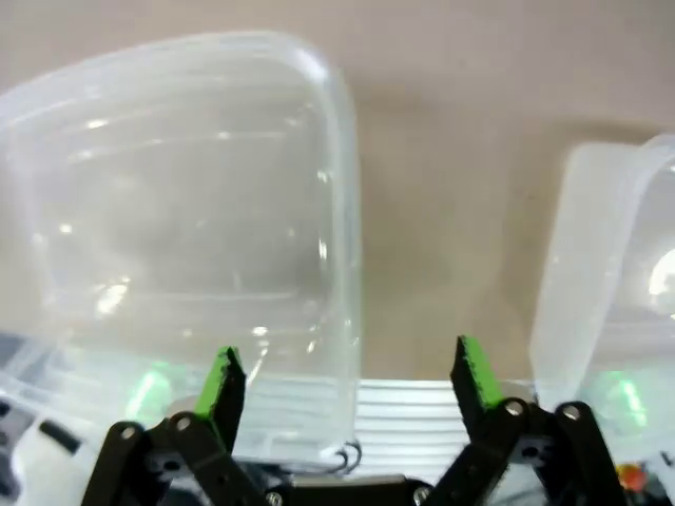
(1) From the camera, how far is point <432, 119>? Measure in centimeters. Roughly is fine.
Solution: That's 20 cm.
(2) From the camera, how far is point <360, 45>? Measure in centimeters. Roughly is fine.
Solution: That's 19 cm.
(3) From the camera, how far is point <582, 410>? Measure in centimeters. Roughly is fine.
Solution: That's 9 cm.
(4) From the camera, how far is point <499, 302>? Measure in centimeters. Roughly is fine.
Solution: That's 25 cm.
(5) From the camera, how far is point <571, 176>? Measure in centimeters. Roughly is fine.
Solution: That's 21 cm.
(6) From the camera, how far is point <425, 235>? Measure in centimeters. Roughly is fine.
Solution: That's 23 cm.
